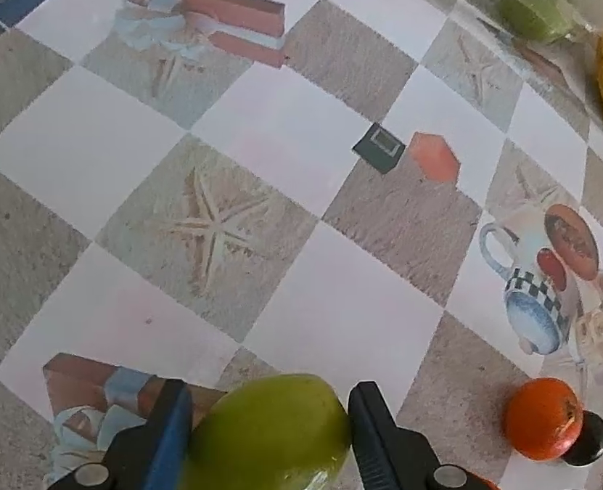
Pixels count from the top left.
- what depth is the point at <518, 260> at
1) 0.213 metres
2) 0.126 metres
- 1) 0.213 metres
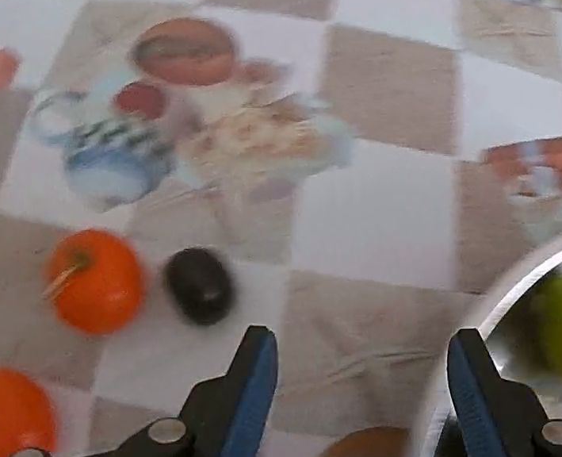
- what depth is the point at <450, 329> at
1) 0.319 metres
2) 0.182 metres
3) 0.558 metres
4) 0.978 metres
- 2) 0.182 metres
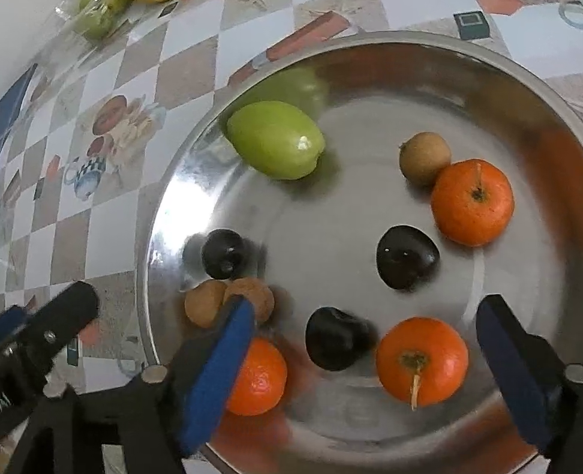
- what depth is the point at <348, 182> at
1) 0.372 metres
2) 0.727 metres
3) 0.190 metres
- 3) 0.190 metres
